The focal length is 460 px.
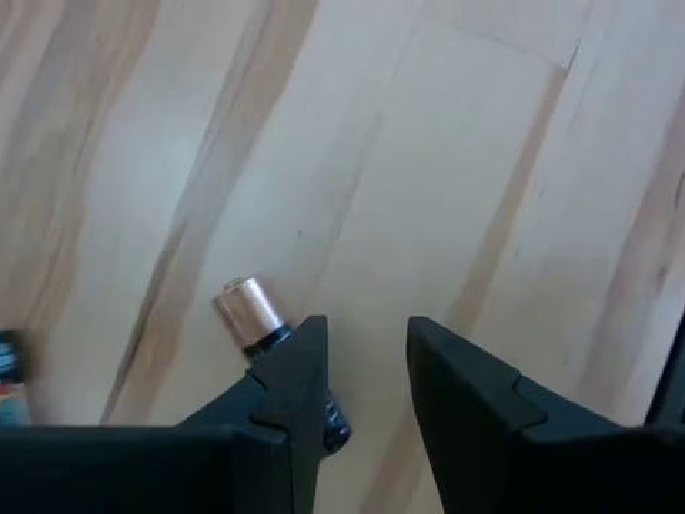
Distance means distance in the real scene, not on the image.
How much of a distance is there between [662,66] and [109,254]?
16.1 centimetres

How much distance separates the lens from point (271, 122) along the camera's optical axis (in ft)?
0.41

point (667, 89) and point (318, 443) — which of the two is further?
point (667, 89)

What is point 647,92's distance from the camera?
13.0 centimetres

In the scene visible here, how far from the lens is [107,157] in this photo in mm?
122

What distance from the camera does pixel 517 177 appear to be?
12.9cm

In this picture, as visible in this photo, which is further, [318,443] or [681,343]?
[681,343]

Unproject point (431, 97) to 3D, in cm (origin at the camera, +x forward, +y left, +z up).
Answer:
(12.7, -2.4, 4.3)

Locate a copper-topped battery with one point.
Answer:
(271, 336)

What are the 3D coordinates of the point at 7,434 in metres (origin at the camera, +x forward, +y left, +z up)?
(0.035, 0.027, -0.014)

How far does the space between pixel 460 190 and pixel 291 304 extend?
56mm

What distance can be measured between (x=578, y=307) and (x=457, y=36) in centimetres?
8.2

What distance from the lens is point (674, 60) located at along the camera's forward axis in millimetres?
130

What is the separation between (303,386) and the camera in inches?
2.85

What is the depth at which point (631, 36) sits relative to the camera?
0.13m

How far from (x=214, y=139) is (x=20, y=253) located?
61 millimetres

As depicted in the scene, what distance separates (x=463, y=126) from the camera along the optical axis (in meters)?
0.13
